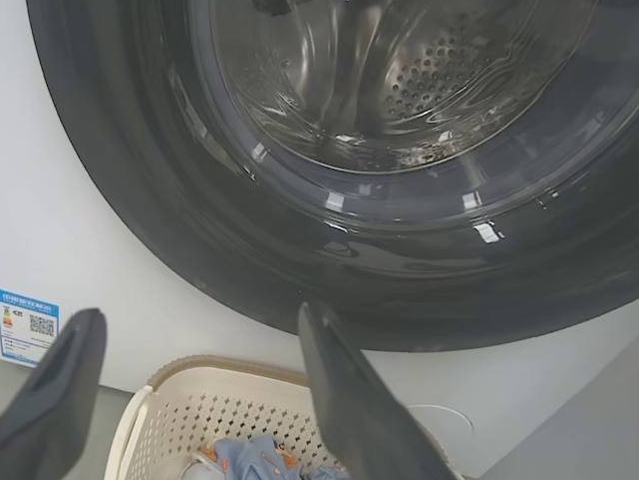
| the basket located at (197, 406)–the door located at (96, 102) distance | 12.5 inches. |
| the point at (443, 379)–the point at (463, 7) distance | 13.0 inches. |
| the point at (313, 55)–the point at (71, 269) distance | 10.7 inches. |
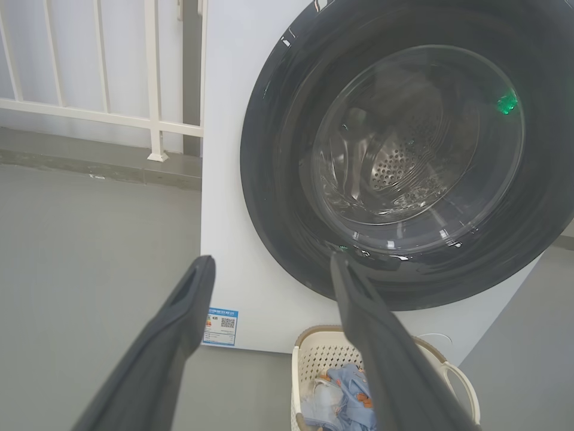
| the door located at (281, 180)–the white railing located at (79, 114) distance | 41.9 inches. |
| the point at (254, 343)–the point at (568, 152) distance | 22.9 inches. |
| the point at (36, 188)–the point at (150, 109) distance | 19.2 inches. |
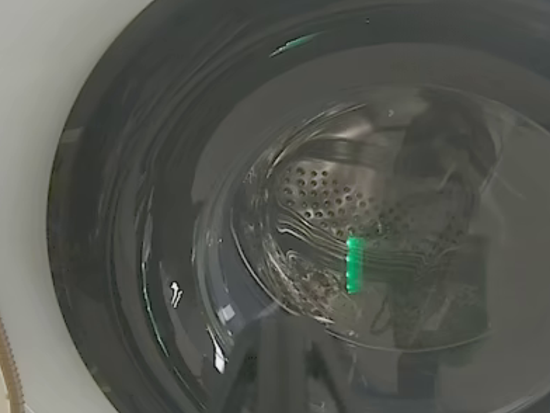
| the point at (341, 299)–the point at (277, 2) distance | 10.3 inches. |
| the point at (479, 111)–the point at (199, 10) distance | 7.1 inches. |
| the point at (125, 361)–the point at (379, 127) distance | 9.8 inches. |
